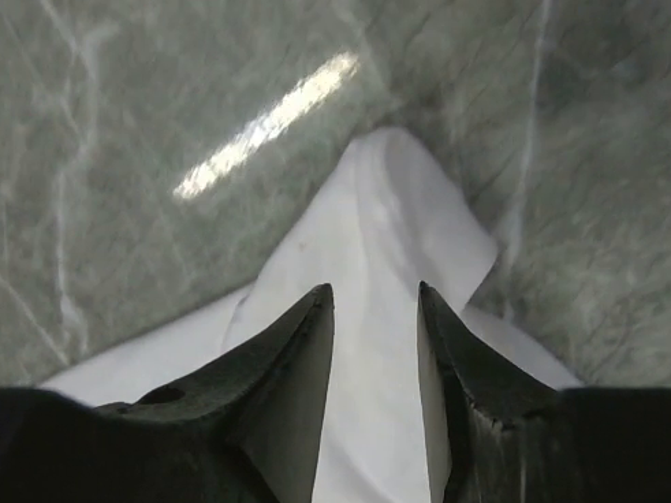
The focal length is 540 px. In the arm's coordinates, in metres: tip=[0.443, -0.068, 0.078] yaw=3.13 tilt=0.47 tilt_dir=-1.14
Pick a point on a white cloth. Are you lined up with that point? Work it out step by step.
White cloth: at (388, 226)
Going straight down, the gripper lands at: (401, 240)
Error right in the picture ≈ -0.004 m
Error up in the picture ≈ 0.005 m
Picture right, in the arm's axes = (cos(yaw), sin(yaw)) = (cos(3.13), sin(3.13)) = (-1.000, 0.012)
Picture up, in the arm's axes = (-sin(yaw), cos(yaw)) = (-0.012, -1.000)
Move = error right × picture right + error up × picture up = -0.004 × (-1.000, 0.012) + 0.005 × (-0.012, -1.000) = (0.004, -0.005) m
Goal = tip + move = (0.443, -0.068) + (0.004, -0.005) = (0.447, -0.073) m
Distance to move = √(0.004² + (-0.005)²) = 0.006 m
Lined up (within 0.02 m)? 0.006 < 0.02, so yes
